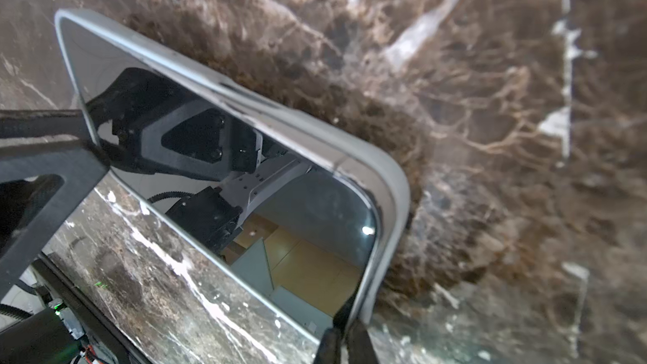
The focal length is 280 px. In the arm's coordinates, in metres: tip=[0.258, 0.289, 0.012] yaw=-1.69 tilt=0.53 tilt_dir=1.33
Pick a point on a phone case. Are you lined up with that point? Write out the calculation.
Phone case: pixel (395, 199)
Where the gripper would land: (358, 316)
Offset right in the picture ≈ 0.013 m
Offset up in the picture ≈ 0.051 m
Picture right, in the arm's axes = (cos(yaw), sin(yaw)) = (cos(-1.69), sin(-1.69)) = (-0.119, -0.993)
Picture up, in the arm's axes = (-sin(yaw), cos(yaw)) = (0.993, -0.119)
Move = offset right × picture right + offset up × picture up = 0.013 × (-0.119, -0.993) + 0.051 × (0.993, -0.119) = (0.049, -0.019) m
New position = tip + move = (0.258, 0.289) + (0.049, -0.019) = (0.307, 0.270) m
Distance to move = √(0.049² + (-0.019)²) = 0.053 m
Lined up (within 0.02 m)? 0.053 ≥ 0.02, so no
